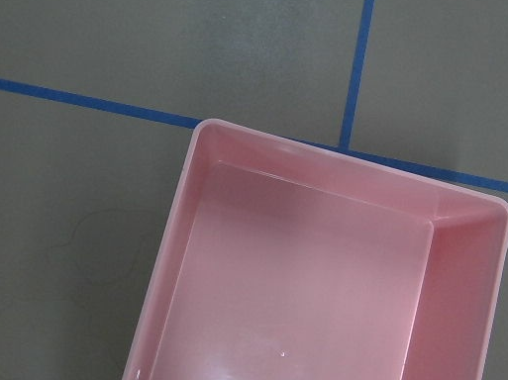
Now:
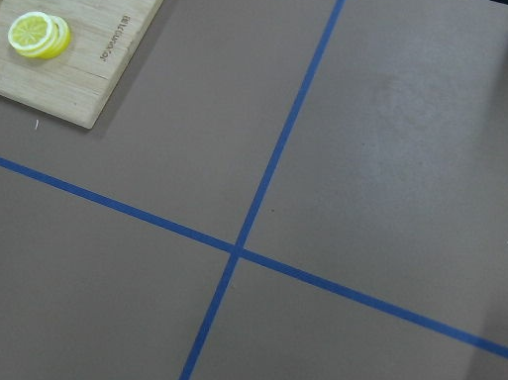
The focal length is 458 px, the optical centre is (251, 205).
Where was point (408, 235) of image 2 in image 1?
[116, 23]
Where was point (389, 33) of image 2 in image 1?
out of view
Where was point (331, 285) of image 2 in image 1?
[34, 90]
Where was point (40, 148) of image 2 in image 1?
out of view
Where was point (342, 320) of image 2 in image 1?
[50, 125]
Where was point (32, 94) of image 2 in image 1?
out of view
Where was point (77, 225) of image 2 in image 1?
out of view
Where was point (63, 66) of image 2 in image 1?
out of view
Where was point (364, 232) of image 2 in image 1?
[67, 26]
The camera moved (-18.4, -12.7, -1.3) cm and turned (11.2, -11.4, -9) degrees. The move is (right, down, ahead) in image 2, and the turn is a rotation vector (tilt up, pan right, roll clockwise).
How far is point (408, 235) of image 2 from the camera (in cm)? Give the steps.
In image 1: (116, 23)
Lens distortion: small
Corrected for the turn = (116, 23) rotated by (-11.2, 11.4, 9) degrees = (236, 114)
Disparity in x = 236 - 408 = -172 px
Pixels from centre = 236 - 251 = -15 px
Depth = (focal length * move right - pixels from centre * move ahead) / disparity = (458 * (-18.4) - (-15) * (-1.3)) / (-172) = (-8427.2 - 19.5) / (-172) = -8446.7 / (-172) = 49.1 cm
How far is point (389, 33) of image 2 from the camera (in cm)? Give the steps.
In image 1: out of view, so can't triangulate
Depth by eye ≈ 56.3 cm
